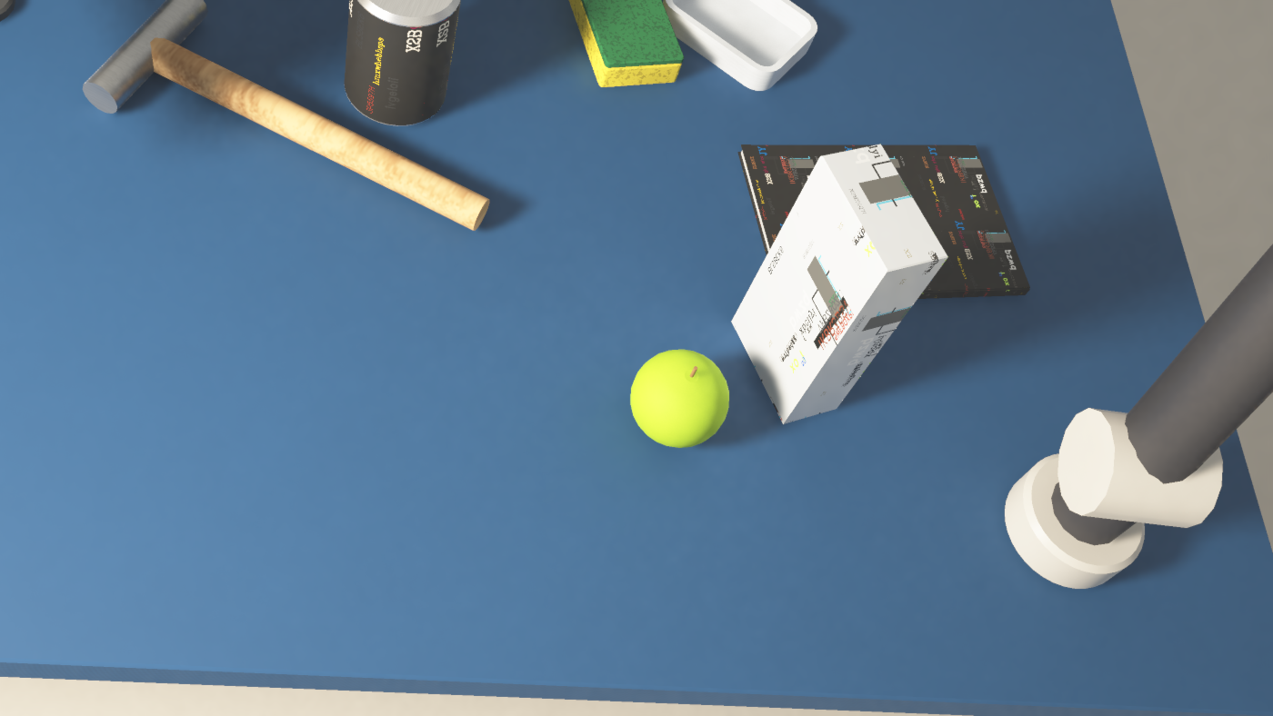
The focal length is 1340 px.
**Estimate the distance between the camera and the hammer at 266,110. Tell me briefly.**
Looks like 36.7in.

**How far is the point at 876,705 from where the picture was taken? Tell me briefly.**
That's 33.4in.

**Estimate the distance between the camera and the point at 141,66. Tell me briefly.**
The depth is 36.5in.

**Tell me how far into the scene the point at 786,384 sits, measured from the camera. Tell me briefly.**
It's about 35.6in away.

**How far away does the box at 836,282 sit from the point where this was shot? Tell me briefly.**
The box at 836,282 sits about 32.2in away.

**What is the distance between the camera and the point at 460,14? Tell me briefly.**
Roughly 41.3in.

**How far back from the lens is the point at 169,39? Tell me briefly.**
Around 37.2in.

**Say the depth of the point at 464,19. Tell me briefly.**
Looks like 41.2in.

